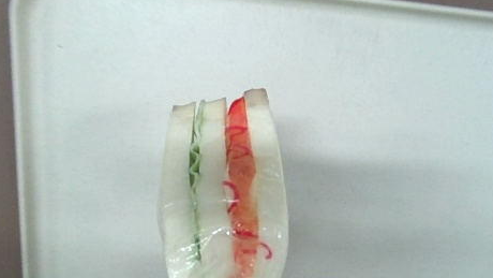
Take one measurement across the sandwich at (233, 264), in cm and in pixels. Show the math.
Physical size ≈ 3.9 cm
Edge pixels: (168, 274), (285, 258)
Size in pixels = √((285 - 168)² + (274 - 258)²) = 118 px
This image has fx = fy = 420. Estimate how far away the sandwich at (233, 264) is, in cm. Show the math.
Depth = focal length × physical size / size in pixels = 420 × 3.9 / 118 = 13.9 cm
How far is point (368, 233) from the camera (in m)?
0.313
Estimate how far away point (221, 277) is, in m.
0.131
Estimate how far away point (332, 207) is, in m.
0.306
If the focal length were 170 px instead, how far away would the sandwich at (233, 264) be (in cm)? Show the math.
Depth = focal length × physical size / size in pixels = 170 × 3.9 / 118 = 5.6 cm
